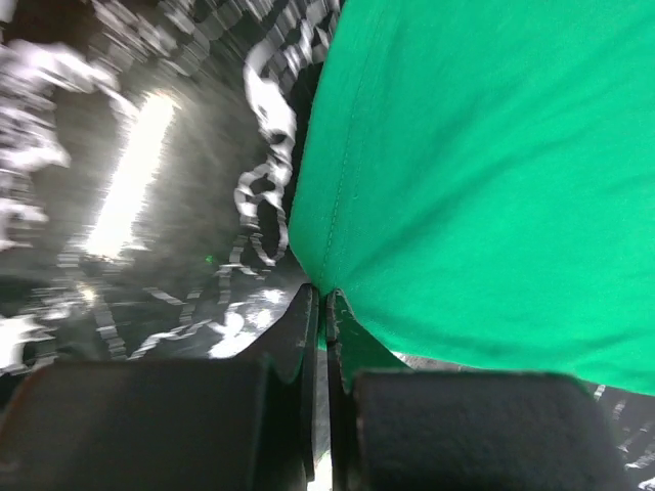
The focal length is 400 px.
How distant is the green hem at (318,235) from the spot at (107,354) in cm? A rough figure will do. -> 11 cm
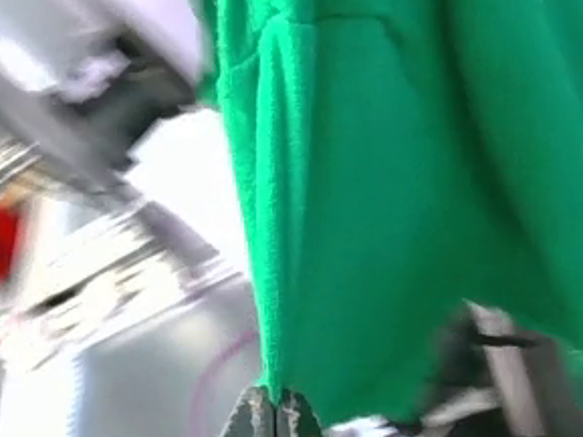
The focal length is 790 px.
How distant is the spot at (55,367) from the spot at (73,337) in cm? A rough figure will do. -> 4 cm
